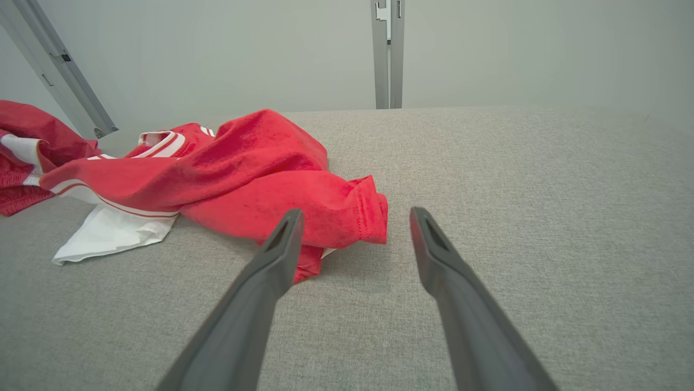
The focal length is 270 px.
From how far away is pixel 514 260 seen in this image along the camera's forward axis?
214 mm

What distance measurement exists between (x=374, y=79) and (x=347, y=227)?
644mm

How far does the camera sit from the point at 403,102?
29.91 inches

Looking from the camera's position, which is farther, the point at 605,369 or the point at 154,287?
the point at 154,287

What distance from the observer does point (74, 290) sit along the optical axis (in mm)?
243

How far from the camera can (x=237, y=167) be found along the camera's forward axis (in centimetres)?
23.5

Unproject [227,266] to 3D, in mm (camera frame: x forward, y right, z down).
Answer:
(237, -105, 64)

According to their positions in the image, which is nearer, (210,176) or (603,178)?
(210,176)

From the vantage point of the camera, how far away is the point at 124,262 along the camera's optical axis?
0.257 meters

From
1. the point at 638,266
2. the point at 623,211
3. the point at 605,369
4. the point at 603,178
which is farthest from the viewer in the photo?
the point at 603,178

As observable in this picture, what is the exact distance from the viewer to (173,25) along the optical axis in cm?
71.4

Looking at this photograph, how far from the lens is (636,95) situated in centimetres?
63.0

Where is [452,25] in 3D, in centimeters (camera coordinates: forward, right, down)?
(62.4, 25.3, -40.0)

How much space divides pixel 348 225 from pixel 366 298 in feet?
0.207

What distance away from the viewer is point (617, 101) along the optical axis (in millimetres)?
647

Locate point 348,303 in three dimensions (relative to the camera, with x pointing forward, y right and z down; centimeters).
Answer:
(20.3, 0.2, 8.3)

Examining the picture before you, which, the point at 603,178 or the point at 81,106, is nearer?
the point at 603,178

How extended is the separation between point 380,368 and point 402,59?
0.706m

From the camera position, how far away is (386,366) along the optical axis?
0.175 m

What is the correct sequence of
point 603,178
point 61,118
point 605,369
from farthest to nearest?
point 61,118 → point 603,178 → point 605,369

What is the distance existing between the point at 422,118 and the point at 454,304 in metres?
0.392

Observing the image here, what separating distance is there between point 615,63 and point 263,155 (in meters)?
0.848

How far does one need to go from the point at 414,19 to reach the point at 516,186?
21.45 inches
